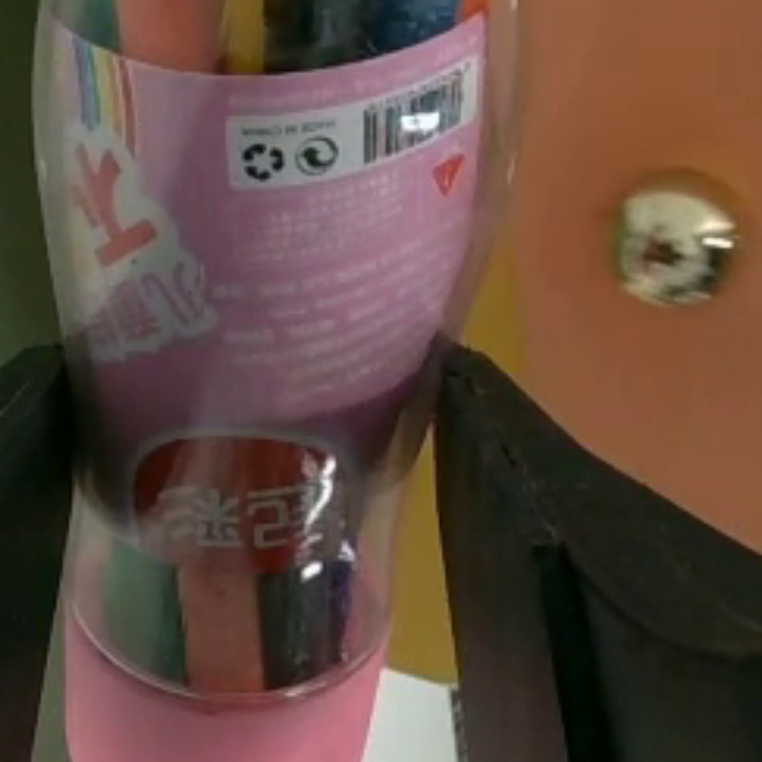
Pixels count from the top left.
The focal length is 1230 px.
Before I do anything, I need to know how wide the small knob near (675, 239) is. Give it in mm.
18 millimetres
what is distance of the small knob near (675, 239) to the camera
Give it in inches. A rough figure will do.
8 inches
